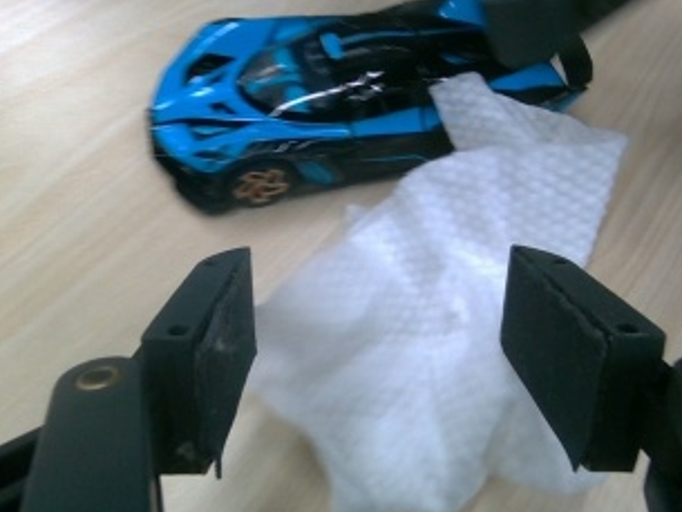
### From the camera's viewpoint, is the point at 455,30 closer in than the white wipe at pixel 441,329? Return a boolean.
False

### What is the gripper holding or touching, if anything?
The gripper doesn't appear to be holding anything; its jaws are open over the white cloth-like sheet.

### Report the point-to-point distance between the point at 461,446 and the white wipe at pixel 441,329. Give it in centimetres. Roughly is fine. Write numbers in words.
Three centimetres

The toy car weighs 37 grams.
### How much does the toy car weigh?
The toy car weighs 37 grams.

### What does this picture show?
A blue and black toy car and a crumpled white textured wipe or paper towel lie on a light wood-grain surface, with the dark jaws of a gripper in the foreground.

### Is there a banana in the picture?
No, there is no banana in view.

